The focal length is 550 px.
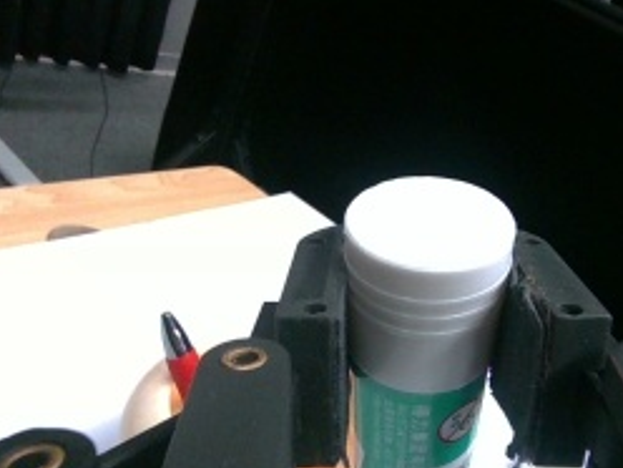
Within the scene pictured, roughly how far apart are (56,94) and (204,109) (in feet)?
2.81

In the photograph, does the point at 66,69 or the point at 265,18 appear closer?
the point at 265,18

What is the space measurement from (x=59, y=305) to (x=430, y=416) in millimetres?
326

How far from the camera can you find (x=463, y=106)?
1.15 m

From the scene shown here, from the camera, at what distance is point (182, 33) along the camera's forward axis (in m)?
2.64

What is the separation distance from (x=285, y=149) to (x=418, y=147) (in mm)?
377

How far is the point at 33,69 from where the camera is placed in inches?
85.52

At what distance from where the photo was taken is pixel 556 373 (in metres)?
0.07

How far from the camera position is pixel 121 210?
515 millimetres

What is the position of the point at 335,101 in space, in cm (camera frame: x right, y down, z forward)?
(6.1, -31.7, 133.2)

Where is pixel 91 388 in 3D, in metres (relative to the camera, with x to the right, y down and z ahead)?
(-0.122, 0.087, 0.316)

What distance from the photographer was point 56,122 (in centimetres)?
189.1

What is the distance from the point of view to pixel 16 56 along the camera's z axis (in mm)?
2176

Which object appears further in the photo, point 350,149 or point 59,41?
point 59,41

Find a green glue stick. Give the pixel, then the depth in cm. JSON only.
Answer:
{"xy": [418, 368], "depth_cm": 8.6}

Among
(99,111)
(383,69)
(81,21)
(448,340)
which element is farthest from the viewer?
(81,21)

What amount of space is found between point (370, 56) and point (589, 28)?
47.0cm

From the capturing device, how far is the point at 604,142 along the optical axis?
1.00 metres
